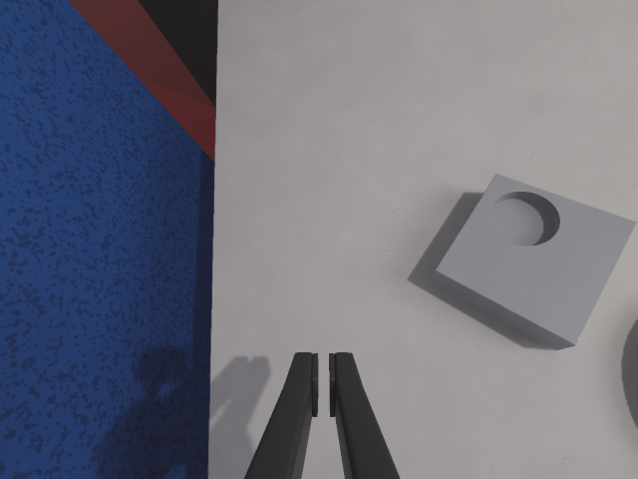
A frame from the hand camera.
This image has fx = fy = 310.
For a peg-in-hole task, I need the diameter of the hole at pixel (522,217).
Roughly 4.4cm
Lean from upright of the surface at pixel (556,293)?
Roughly 90 deg
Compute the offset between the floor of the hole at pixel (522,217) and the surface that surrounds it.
Roughly 1.0cm
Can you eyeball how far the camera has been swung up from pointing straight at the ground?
Roughly 30 deg
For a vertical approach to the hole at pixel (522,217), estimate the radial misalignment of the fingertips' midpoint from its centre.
Roughly 16.0cm
